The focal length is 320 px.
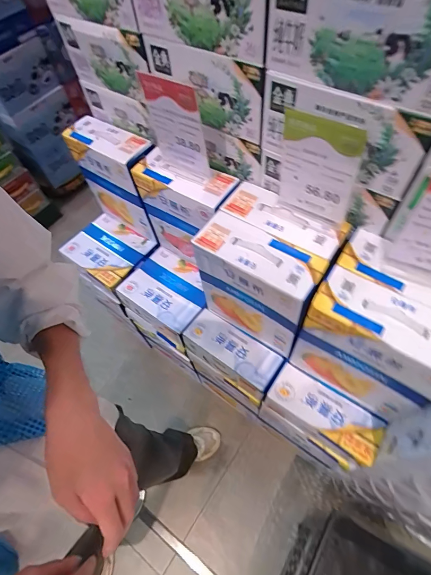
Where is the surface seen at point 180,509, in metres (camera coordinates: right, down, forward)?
(-0.128, 0.816, 1.182)

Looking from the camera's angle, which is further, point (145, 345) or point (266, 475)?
point (145, 345)

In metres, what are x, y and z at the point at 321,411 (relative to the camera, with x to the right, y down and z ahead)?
(0.261, 0.305, 0.793)

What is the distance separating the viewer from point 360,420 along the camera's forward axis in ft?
2.551

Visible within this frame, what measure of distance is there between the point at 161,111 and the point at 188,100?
3.76 inches

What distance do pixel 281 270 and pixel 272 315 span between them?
13.4 cm

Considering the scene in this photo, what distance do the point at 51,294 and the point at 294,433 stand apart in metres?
0.786

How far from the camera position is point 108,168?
91.4cm

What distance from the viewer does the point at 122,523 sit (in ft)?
1.000

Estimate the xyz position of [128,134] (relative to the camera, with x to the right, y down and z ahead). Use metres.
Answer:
(-0.249, -0.435, 0.917)

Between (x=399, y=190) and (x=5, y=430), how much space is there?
67.8cm

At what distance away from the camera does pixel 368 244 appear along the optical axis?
2.117 feet

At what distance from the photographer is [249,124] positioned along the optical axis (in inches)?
25.82

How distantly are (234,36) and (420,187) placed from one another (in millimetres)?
401

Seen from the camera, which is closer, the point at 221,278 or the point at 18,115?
the point at 221,278

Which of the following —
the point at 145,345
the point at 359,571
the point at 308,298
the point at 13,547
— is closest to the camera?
the point at 13,547

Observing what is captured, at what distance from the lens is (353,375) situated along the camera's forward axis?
0.699 m

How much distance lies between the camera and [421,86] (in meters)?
0.435

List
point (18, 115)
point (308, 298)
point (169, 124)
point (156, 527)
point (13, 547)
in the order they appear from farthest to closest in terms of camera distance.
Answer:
1. point (18, 115)
2. point (156, 527)
3. point (169, 124)
4. point (308, 298)
5. point (13, 547)

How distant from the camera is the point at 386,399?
69.2 cm

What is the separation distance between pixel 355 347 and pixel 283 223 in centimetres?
29.0

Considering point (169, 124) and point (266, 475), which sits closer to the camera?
point (169, 124)

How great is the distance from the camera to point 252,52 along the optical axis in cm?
54.5
